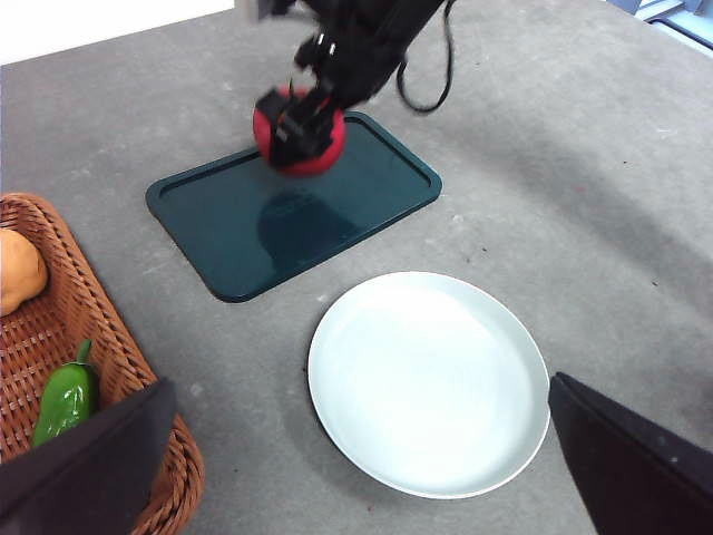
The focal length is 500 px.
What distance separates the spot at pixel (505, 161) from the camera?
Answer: 59.1 cm.
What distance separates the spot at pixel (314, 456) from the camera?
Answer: 35.4 cm.
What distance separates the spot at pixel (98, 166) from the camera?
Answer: 51.0 cm.
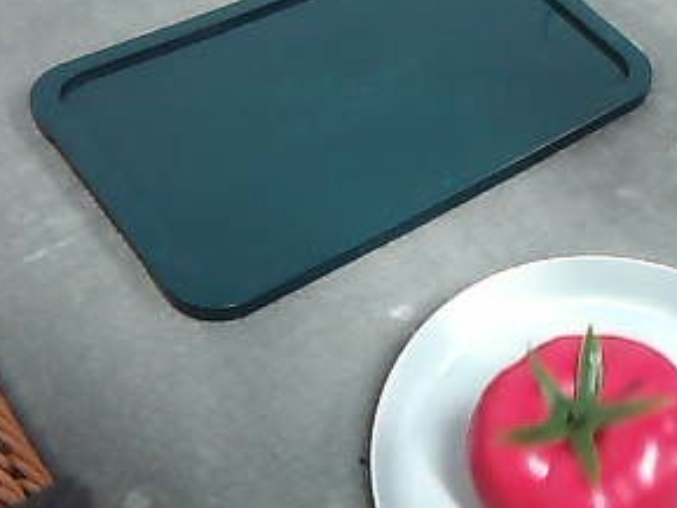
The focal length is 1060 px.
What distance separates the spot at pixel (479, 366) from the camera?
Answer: 41.9 cm.
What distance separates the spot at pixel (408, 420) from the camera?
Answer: 40.1 cm.
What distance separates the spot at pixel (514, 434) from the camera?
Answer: 35.5 cm.
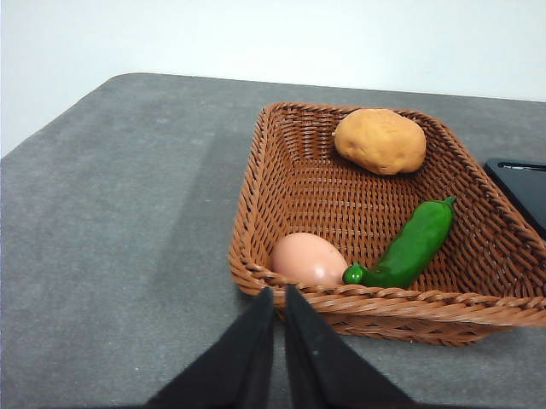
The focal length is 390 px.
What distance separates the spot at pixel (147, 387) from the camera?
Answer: 21.8 cm.
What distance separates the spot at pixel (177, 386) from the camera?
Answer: 7.2 cm.
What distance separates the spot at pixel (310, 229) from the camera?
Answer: 33.4 cm.
